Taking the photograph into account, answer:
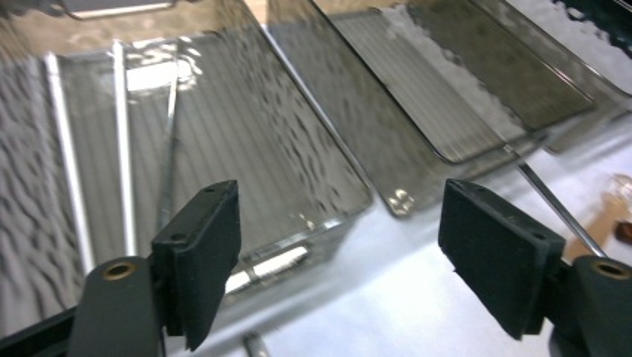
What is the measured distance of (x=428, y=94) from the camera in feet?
1.070

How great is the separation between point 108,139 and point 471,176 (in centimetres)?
26.9

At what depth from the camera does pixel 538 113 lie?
0.880 feet

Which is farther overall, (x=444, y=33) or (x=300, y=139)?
(x=444, y=33)

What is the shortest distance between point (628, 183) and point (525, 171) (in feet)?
0.311

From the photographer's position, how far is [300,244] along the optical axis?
151 millimetres

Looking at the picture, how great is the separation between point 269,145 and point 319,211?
71 millimetres

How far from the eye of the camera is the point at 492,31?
0.283 m

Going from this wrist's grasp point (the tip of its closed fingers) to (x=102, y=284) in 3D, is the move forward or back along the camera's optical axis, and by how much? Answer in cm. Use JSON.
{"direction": "back", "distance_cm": 5.2}

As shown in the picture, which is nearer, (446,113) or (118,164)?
(118,164)

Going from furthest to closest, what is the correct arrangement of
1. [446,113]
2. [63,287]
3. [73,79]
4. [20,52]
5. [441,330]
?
[446,113] → [73,79] → [20,52] → [441,330] → [63,287]

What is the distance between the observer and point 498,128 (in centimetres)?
30.6

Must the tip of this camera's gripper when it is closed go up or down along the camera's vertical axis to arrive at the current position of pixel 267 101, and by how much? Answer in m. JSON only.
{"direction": "up", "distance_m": 0.068}

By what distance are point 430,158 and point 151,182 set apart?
18.6 centimetres

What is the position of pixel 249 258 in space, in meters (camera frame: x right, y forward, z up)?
(-0.027, 0.132, -0.033)

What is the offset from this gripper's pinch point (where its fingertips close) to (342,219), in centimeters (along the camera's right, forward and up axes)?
(0.3, 3.9, -1.2)

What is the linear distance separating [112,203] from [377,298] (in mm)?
186

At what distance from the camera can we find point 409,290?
0.708 ft

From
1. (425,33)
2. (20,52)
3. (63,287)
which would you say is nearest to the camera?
(63,287)

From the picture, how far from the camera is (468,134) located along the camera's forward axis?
304mm

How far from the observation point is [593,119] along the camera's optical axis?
27.2 centimetres

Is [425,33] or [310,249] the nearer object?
[310,249]

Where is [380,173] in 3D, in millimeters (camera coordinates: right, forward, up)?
(48, 238, 4)

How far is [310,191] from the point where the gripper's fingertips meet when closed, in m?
0.119

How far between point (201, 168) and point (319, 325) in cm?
13.6

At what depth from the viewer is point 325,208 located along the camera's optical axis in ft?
0.721

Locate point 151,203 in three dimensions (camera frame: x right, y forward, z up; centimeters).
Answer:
(-11.1, 21.8, -1.6)
